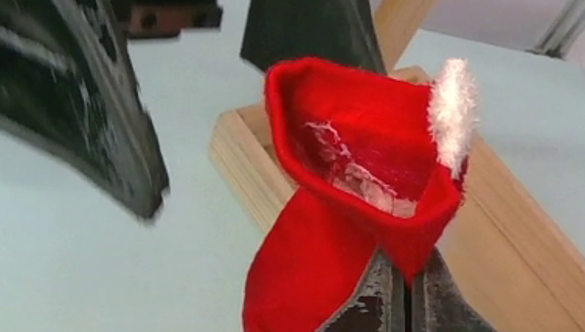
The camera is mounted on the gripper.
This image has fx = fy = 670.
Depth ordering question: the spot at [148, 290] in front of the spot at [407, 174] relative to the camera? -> No.
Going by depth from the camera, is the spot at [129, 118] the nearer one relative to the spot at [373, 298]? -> No.
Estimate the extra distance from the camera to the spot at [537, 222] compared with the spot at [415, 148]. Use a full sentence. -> The spot at [537, 222] is farther from the camera than the spot at [415, 148] by 45.6 centimetres.
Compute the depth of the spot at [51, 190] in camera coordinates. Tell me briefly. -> The scene depth at the spot at [51, 190] is 53.3 centimetres.
